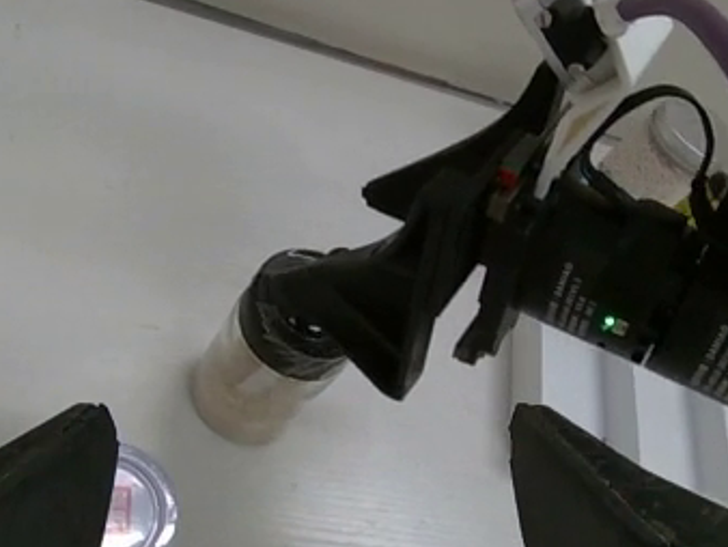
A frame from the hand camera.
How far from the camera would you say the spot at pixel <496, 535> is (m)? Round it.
0.51 metres
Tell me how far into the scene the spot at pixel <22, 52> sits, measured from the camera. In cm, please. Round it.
55 centimetres
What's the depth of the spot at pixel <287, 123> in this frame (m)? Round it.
0.62 metres
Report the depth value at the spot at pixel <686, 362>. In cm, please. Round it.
30 centimetres
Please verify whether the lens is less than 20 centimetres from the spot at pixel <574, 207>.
no
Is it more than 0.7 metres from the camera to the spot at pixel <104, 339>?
no
